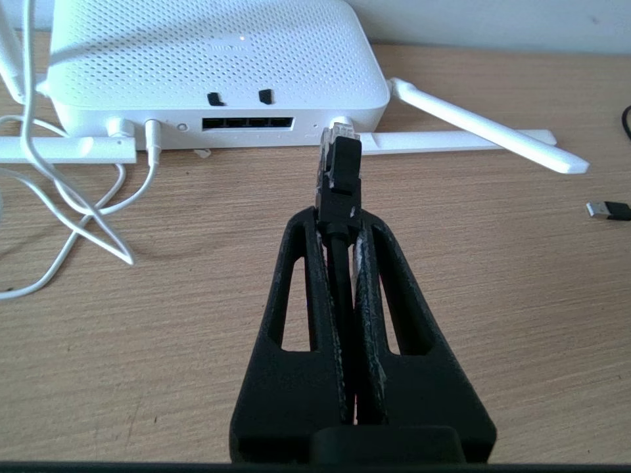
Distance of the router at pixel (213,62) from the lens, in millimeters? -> 249
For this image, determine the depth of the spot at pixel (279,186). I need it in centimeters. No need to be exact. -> 26
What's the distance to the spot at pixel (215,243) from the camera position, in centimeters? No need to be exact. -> 23
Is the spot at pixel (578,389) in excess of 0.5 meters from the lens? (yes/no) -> no
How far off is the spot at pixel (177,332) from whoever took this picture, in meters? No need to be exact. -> 0.20
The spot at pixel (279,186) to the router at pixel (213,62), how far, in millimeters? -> 82
